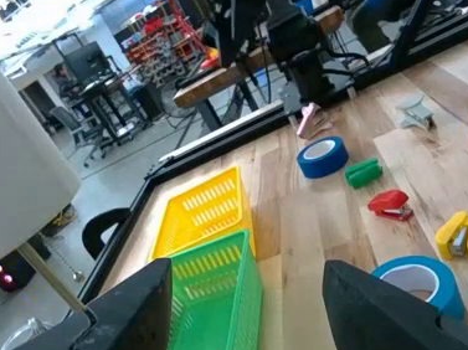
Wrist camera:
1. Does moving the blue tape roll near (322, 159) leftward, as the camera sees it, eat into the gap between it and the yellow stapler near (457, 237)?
no
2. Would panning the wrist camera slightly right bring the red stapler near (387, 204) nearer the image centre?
yes
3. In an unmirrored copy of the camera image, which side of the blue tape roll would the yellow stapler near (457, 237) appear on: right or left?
right
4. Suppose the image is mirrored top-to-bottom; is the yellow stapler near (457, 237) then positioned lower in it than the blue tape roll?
no
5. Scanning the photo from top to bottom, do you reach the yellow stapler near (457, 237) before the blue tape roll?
no
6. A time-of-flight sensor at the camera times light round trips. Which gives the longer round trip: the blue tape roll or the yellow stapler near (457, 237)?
the blue tape roll
